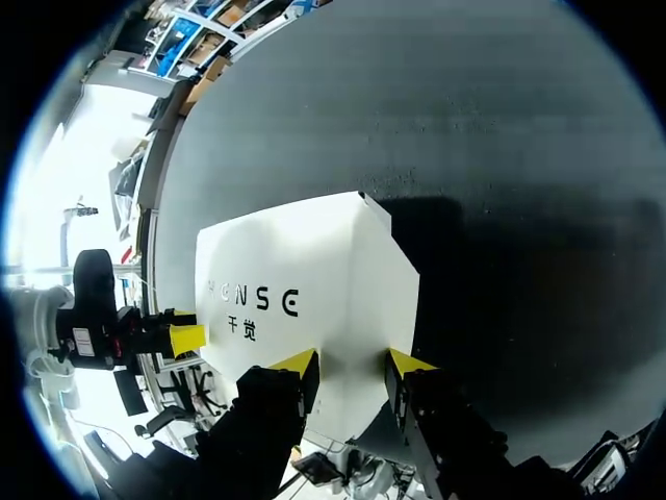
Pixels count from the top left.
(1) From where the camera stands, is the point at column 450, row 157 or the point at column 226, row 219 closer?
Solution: point at column 450, row 157
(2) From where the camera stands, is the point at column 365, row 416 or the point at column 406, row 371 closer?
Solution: point at column 406, row 371
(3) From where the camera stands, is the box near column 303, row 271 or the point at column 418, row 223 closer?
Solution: box near column 303, row 271
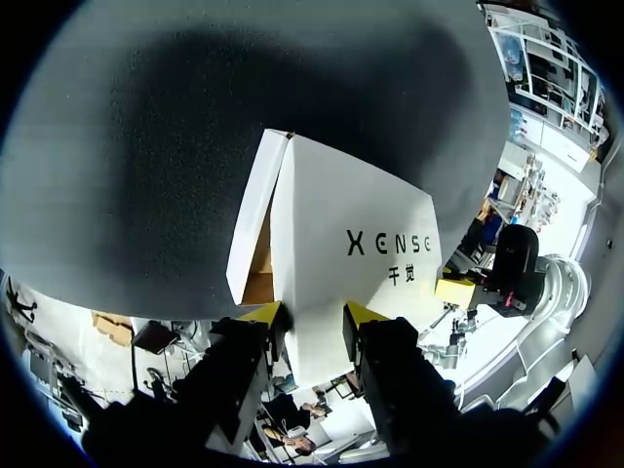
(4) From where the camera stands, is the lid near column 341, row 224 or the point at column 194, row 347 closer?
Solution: lid near column 341, row 224
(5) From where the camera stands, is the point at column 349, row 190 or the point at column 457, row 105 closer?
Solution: point at column 349, row 190
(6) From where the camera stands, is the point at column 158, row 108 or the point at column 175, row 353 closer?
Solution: point at column 158, row 108
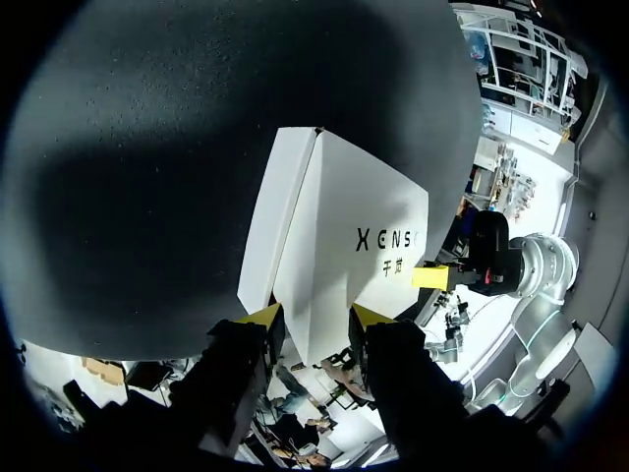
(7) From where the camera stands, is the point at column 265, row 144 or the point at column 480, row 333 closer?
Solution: point at column 265, row 144
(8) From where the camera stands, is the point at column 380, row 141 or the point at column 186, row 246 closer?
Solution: point at column 186, row 246
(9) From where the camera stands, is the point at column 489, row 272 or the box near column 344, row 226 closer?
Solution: box near column 344, row 226
